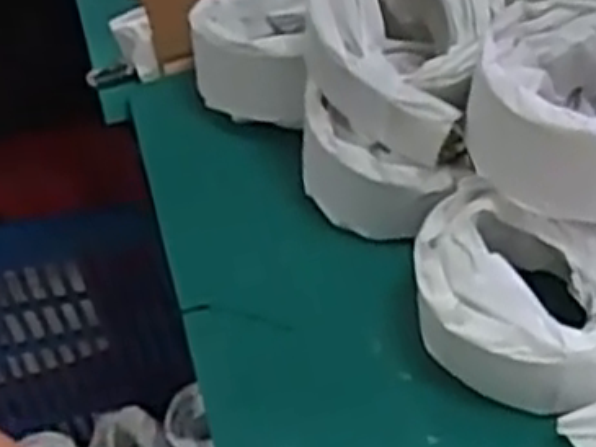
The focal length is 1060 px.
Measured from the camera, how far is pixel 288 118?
56.1cm

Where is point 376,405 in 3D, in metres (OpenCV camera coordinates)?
(0.034, 0.077, 0.455)

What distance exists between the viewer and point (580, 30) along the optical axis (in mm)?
448

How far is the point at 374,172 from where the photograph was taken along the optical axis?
47.5 cm

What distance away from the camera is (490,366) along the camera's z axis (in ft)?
1.40

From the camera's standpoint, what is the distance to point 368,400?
458mm

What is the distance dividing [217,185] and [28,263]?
0.54 meters

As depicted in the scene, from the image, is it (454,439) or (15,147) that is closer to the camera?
(454,439)

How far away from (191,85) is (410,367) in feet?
0.75

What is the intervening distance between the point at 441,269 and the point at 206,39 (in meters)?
0.20

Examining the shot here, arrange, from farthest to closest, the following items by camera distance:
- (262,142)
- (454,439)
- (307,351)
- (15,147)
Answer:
(15,147), (262,142), (307,351), (454,439)

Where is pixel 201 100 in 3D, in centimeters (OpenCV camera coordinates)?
(-5.3, -6.9, 59.4)

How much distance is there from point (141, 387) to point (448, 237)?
32.94 inches

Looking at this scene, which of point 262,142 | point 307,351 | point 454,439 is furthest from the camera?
point 262,142

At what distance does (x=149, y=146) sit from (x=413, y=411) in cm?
24.8

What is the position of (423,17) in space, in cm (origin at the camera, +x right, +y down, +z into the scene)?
(6.5, -10.7, 54.0)

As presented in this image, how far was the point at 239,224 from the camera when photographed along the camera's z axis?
1.820 ft

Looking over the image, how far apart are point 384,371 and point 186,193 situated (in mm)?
172

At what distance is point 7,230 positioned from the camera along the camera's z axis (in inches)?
41.35

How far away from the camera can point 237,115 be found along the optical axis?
0.58 m

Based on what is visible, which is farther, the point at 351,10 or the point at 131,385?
the point at 131,385

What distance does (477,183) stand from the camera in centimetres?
45.3
